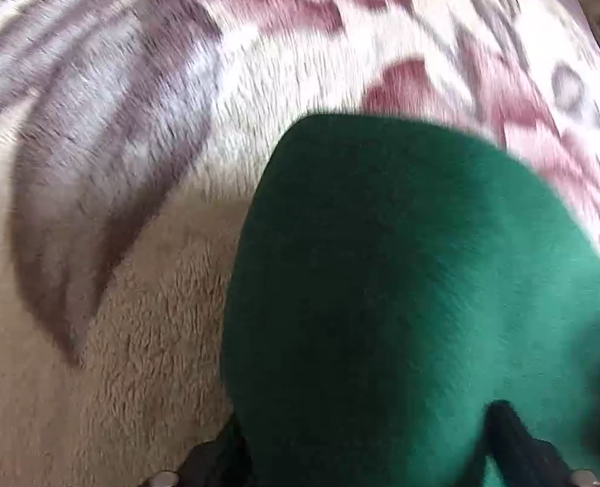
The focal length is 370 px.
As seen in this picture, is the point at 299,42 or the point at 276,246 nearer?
the point at 276,246

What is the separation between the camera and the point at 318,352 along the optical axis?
0.085 m

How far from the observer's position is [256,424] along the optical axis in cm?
8.6

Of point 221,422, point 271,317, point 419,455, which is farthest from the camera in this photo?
point 221,422

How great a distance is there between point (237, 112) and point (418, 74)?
172 mm

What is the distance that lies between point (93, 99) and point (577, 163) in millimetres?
497

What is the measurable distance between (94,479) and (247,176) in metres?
0.164

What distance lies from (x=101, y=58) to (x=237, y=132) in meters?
0.107

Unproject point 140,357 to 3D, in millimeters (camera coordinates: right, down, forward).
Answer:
(-72, 46, 147)

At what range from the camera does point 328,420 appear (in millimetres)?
77

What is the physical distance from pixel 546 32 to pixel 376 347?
0.719 m

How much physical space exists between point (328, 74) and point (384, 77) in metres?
0.052

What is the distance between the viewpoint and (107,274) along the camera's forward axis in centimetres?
15.4

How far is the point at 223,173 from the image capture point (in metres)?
0.189

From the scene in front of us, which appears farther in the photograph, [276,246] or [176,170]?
[176,170]

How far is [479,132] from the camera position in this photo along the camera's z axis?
0.292 metres

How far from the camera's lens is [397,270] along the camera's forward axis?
86 mm

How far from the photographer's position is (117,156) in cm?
17.2

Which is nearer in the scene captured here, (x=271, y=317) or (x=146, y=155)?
(x=271, y=317)

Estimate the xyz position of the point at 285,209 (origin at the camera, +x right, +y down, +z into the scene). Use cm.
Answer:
(-0.4, -1.0, 10.5)

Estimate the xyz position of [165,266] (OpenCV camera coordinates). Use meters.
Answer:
(-0.063, 0.009, 0.164)

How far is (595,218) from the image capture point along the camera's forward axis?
0.342 meters

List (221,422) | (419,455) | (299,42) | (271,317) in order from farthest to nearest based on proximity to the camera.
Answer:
(299,42), (221,422), (271,317), (419,455)
